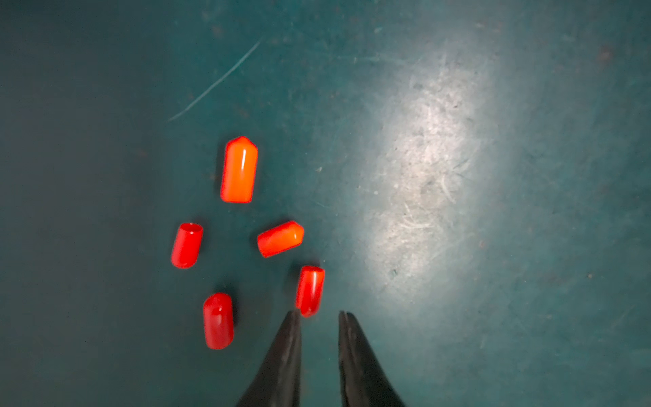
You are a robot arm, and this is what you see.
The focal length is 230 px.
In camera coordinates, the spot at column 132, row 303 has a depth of 0.103 meters.
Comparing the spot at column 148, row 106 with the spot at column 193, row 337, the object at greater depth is the spot at column 193, row 337.
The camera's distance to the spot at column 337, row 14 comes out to 0.087 meters.
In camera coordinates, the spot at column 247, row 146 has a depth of 0.090 meters.
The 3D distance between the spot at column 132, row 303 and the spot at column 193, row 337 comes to 0.031 meters.
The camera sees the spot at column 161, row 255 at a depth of 0.100 meters.
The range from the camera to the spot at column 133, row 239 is 0.098 meters.
